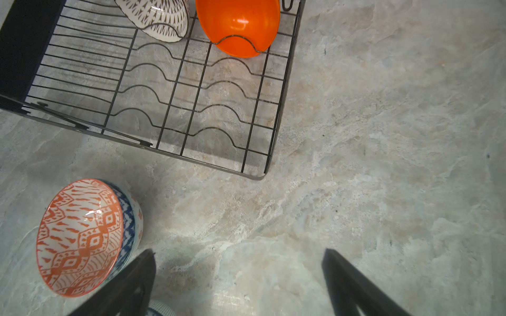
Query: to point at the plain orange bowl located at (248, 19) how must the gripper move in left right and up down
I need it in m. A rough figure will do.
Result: 0.01 meters right / 0.14 meters up.
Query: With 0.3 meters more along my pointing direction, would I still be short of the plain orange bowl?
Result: No.
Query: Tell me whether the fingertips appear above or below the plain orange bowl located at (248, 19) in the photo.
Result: Below.
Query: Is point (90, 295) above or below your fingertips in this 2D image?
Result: Below.
